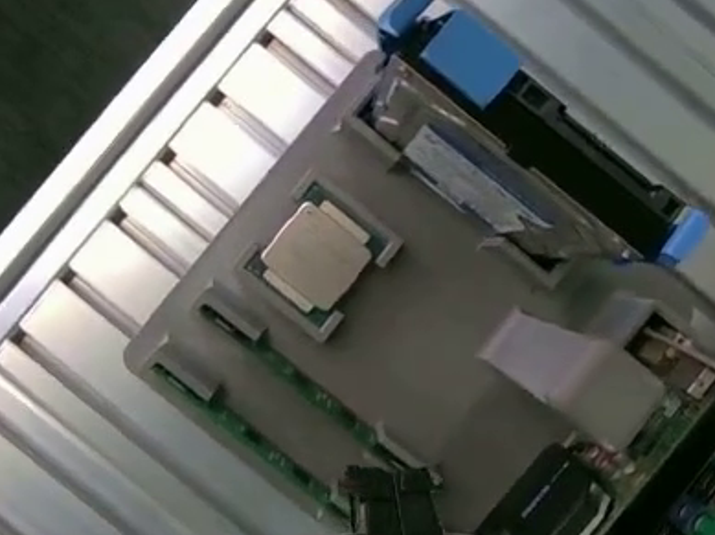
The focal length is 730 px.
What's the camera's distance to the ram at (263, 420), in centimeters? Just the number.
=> 36.9
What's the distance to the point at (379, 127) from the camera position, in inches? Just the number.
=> 12.6
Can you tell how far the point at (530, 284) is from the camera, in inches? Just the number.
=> 14.5
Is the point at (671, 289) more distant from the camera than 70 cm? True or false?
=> false
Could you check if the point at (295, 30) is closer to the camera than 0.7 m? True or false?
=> true
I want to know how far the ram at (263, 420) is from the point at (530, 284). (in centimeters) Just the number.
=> 15.1
